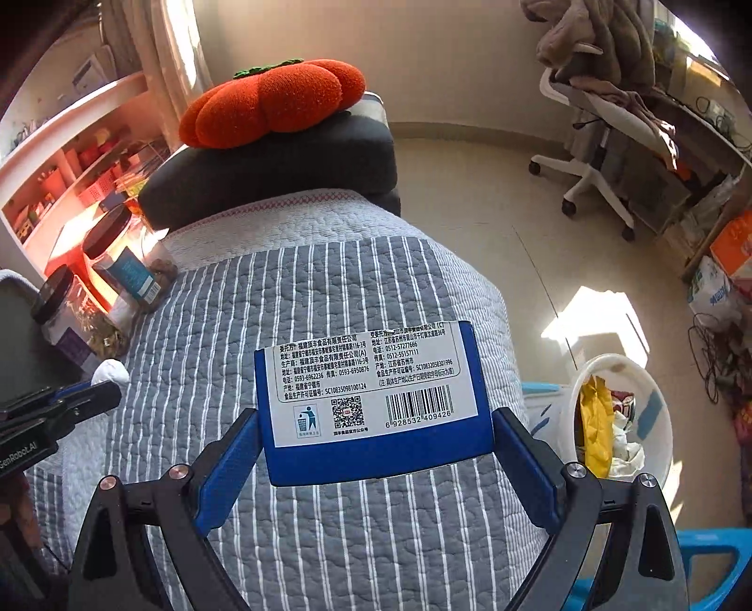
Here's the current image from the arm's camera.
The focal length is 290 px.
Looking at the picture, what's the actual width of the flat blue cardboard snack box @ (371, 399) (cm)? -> From the image, the width of the flat blue cardboard snack box @ (371, 399) is estimated at 5.4 centimetres.
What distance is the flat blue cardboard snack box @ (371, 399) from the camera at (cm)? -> The flat blue cardboard snack box @ (371, 399) appears at a camera distance of 10.1 centimetres.
